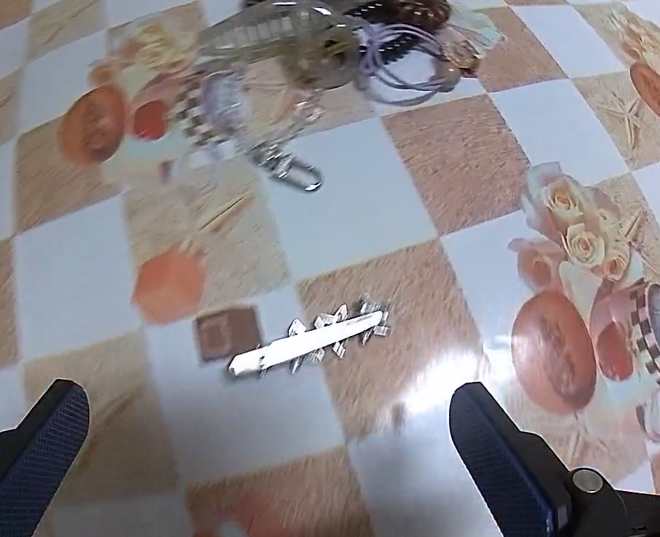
Q1. how far away is the surface at <543, 238> from the camera in this shot
(Unit: mm)
A1. I'd estimate 187 millimetres.

Q2. What is the Euclidean distance between the surface at <137, 387> and the surface at <324, 347> (mm)?
A2. Best guess: 75 millimetres.

Q3. Tell me the distance between the camera and the surface at <137, 387>. (Unit: mm)
A3. 160 millimetres from the camera.

Q4. Which is further off, the surface at <346, 508> or the surface at <564, 135>?
A4. Probably the surface at <564, 135>.

Q5. Find the distance between the surface at <324, 347> and the camera. (Unit: mm)
A5. Depth: 169 millimetres.

